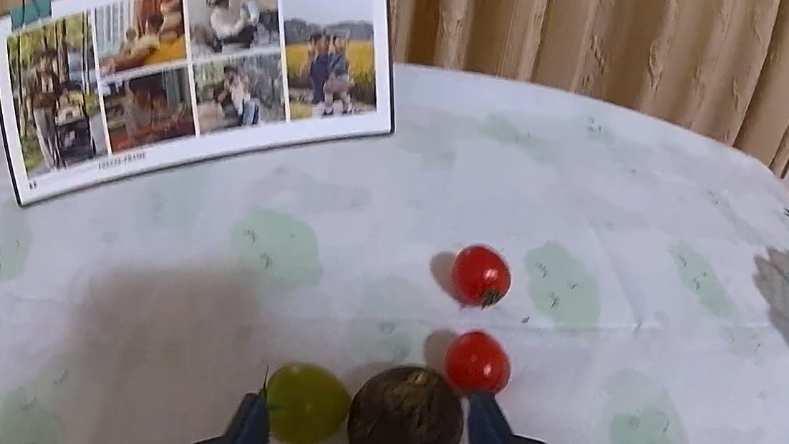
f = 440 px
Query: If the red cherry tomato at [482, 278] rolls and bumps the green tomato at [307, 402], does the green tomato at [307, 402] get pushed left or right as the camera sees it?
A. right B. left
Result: B. left
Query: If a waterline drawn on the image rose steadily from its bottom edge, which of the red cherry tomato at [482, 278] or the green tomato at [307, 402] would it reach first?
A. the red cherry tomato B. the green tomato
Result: B. the green tomato
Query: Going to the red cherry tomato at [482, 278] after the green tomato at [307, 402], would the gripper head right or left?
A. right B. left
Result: A. right
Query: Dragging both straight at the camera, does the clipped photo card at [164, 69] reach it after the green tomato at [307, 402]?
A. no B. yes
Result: B. yes
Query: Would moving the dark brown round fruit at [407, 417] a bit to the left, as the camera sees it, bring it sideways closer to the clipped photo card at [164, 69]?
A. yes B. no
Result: A. yes
